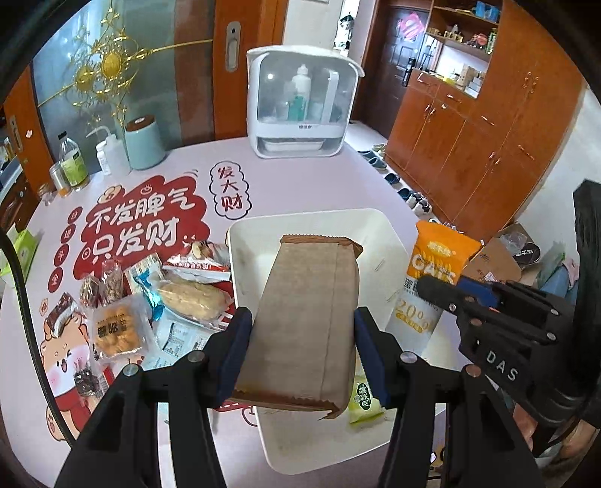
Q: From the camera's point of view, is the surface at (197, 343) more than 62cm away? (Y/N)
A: N
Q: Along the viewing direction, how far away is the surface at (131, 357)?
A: 24.3cm
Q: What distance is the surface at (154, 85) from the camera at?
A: 41.7cm
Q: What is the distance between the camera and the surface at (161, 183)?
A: 46.6cm
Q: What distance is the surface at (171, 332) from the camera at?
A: 25.8cm
